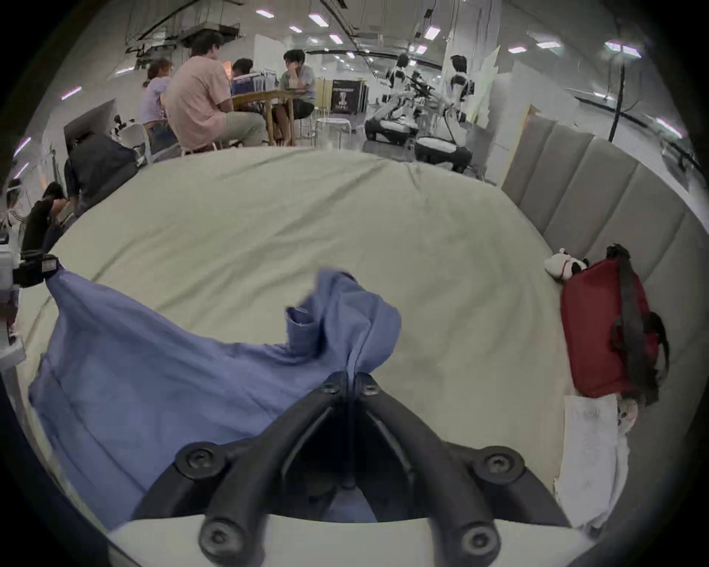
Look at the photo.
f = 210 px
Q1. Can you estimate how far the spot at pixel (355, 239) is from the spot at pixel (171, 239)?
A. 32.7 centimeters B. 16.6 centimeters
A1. A.

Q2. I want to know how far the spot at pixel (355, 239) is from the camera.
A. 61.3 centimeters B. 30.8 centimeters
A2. B.

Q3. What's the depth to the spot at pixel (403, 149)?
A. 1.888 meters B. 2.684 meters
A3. B.

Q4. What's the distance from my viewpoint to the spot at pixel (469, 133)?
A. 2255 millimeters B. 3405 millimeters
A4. A.

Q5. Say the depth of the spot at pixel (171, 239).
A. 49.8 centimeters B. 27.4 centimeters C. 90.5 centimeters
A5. B.

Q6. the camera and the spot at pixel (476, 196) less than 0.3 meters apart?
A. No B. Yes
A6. A.

